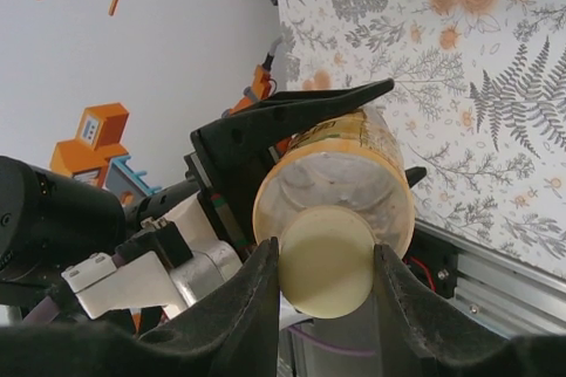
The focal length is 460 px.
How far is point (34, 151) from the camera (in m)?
0.613
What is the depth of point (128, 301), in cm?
16.0
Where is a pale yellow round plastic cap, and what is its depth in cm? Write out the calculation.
Location: (326, 264)
Edges: (324, 318), (328, 206)
Size in pixels = sqrt((328 - 324)^2 + (318 - 206)^2) = 112 px
Actual size ≈ 3.5 cm
Distance from the camera = focal length * actual size / size in pixels = 460 * 3.5 / 112 = 14.4 cm
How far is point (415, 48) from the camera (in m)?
0.493
